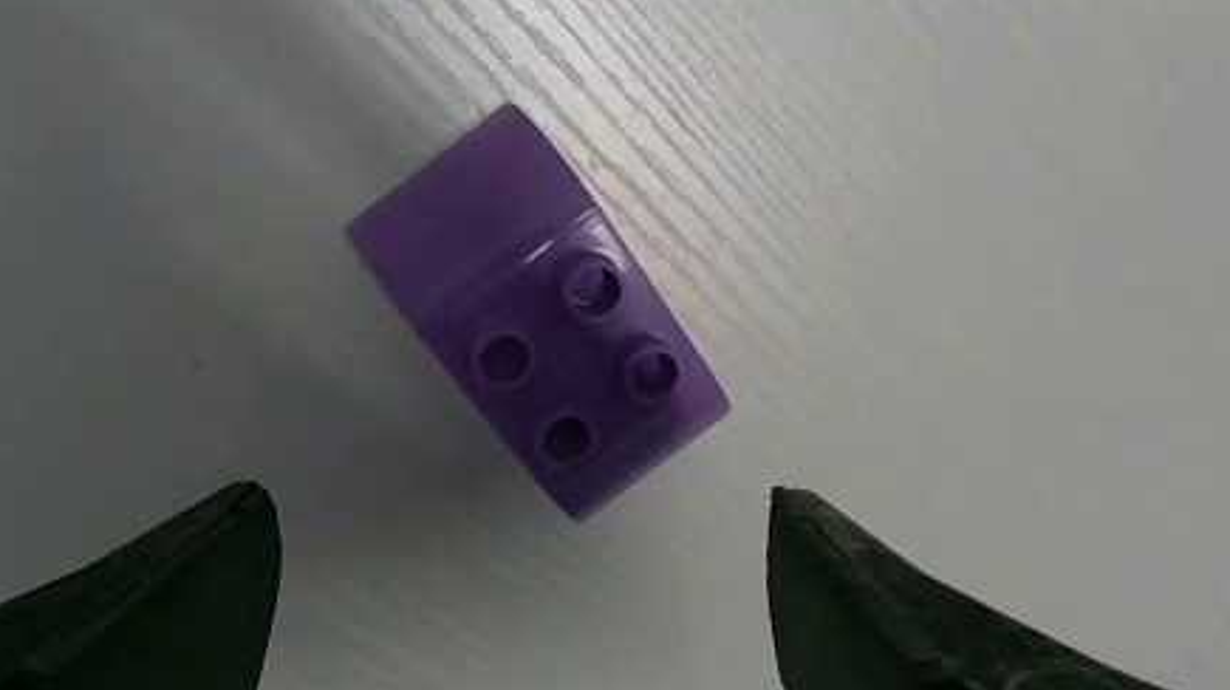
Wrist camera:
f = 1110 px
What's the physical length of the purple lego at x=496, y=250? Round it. around 6 centimetres
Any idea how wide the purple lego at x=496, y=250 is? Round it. Approximately 3 centimetres.
